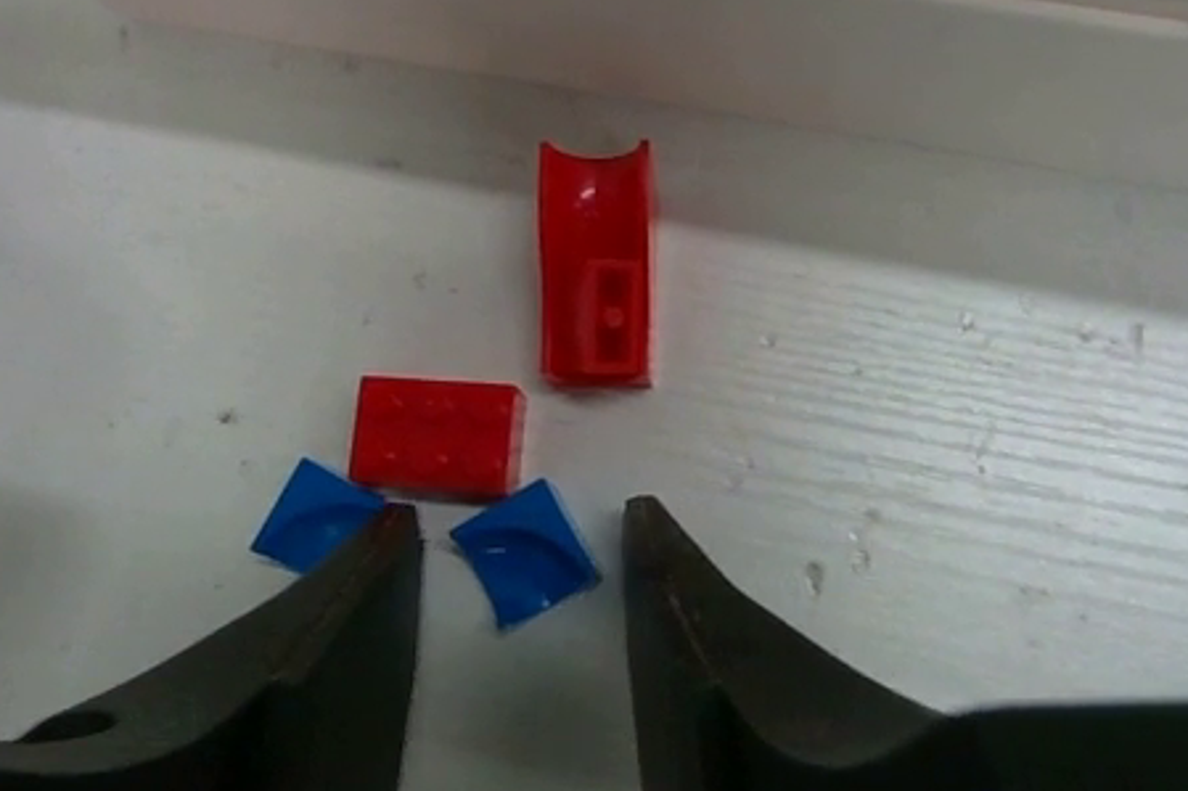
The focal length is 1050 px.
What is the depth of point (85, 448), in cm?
16.9
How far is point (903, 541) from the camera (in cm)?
14.7
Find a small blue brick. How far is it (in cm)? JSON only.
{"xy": [321, 511], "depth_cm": 15.3}
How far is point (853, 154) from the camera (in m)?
0.159
